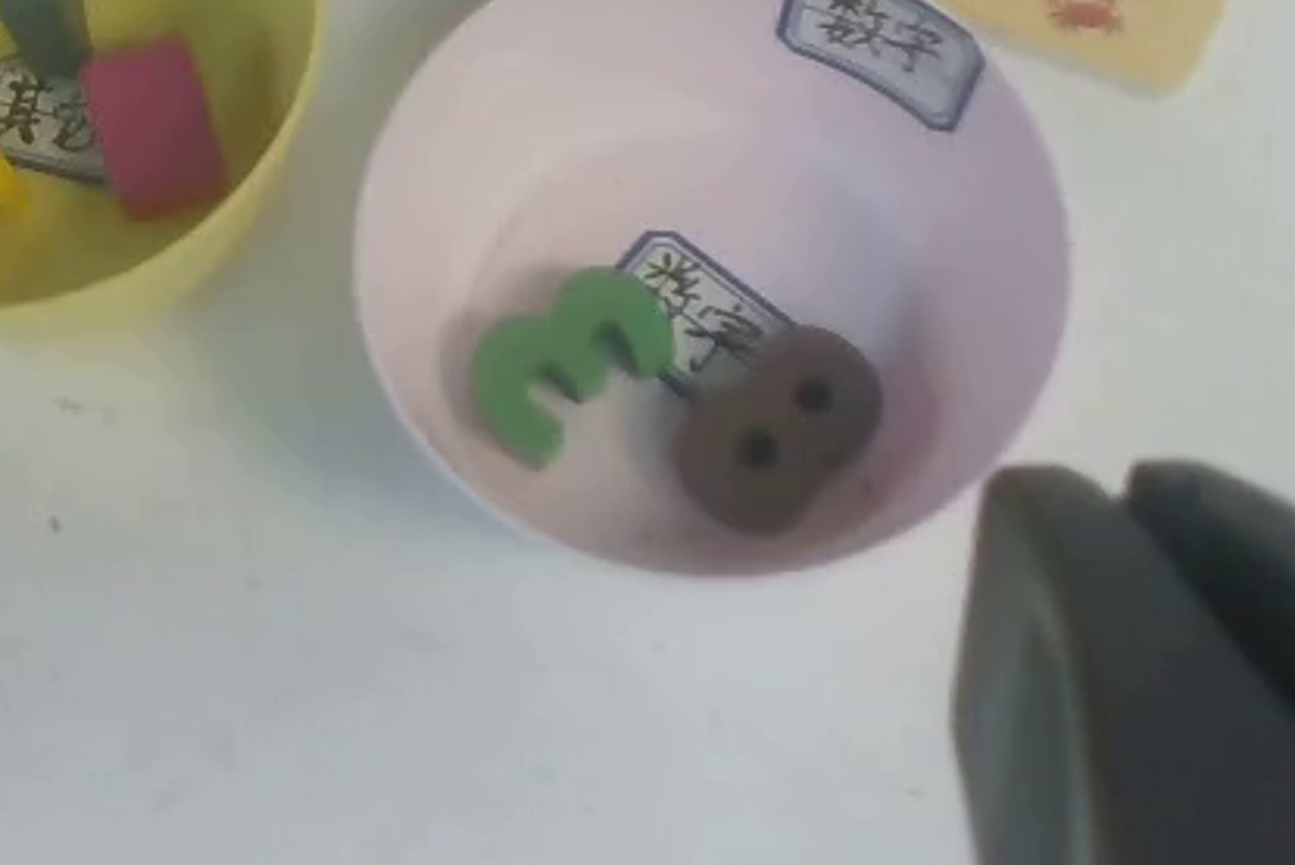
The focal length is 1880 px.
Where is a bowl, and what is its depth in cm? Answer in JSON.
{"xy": [557, 145], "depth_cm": 36.5}
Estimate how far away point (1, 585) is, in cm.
35.3
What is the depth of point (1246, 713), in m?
0.084
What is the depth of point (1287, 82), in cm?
36.2
